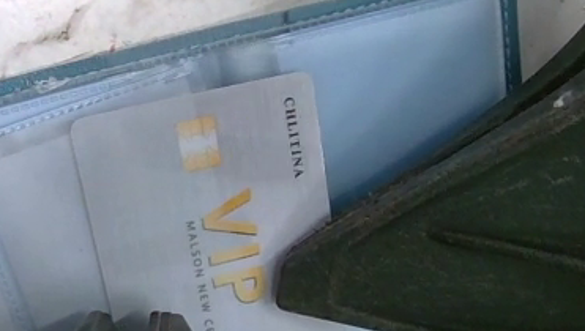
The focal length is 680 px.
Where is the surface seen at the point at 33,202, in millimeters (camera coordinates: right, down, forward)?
(-53, 7, 135)

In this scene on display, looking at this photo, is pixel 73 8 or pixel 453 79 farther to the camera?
pixel 453 79

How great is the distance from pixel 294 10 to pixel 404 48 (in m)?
0.03

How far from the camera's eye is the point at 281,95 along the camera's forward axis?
0.15m

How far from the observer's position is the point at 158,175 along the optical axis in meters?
0.15

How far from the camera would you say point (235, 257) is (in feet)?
0.51

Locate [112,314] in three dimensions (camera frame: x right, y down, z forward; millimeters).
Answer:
(-39, 33, 144)

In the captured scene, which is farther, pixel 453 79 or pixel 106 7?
pixel 453 79

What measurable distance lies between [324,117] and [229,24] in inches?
1.19

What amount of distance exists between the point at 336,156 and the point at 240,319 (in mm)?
44

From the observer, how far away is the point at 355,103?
16.6cm

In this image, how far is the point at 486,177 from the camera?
14.4cm

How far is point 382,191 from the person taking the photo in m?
0.15

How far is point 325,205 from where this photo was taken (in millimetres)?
162

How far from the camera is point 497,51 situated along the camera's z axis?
18.2cm

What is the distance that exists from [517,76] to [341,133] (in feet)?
0.18

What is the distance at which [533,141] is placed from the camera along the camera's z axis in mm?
137

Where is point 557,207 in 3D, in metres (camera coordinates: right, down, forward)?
(0.050, 0.009, 0.143)

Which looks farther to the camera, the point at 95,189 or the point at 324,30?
the point at 324,30

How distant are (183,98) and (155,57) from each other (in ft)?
0.04

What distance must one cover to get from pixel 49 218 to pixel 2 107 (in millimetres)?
24
